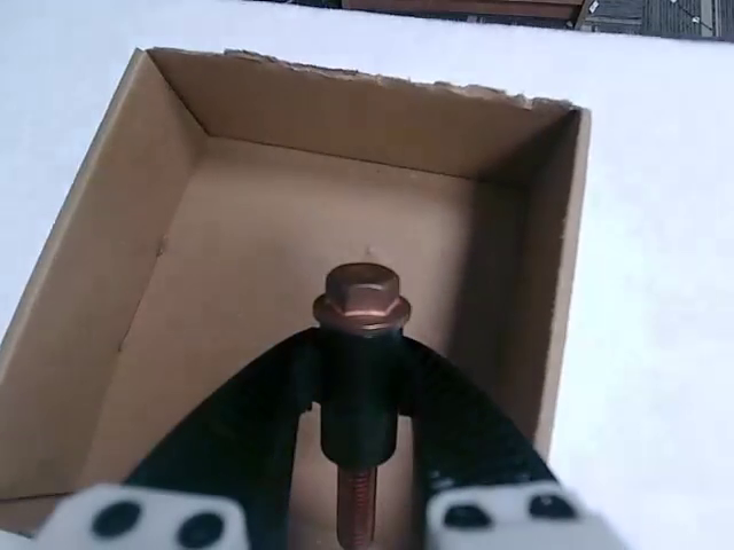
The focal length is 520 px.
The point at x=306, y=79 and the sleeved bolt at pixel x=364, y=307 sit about 0.09 m from each other.
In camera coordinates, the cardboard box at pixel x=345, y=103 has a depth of 0.18 m.
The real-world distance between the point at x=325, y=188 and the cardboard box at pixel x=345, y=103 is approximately 0.04 m.
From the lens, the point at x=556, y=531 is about 0.07 m away.
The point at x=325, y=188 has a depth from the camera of 0.21 m.
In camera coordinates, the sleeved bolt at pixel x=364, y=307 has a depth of 0.12 m.
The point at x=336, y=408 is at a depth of 0.13 m.
